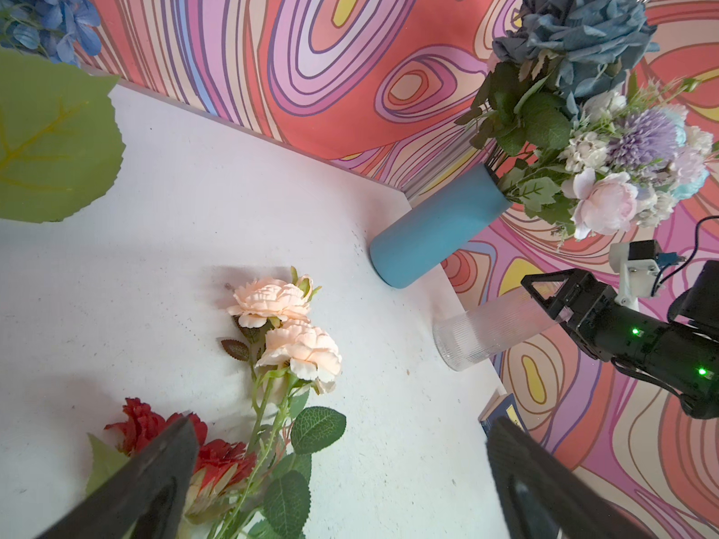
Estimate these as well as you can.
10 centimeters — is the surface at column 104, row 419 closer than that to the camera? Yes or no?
No
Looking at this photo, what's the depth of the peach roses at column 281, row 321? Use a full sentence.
The estimated depth of the peach roses at column 281, row 321 from the camera is 26.1 centimeters.
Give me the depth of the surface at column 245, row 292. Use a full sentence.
The z-distance from the camera to the surface at column 245, row 292 is 26.1 centimeters.
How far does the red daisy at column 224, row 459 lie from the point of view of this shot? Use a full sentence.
The red daisy at column 224, row 459 has a depth from the camera of 17.1 centimeters.
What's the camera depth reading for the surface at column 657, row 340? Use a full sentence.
The photo places the surface at column 657, row 340 at a depth of 34.3 centimeters.
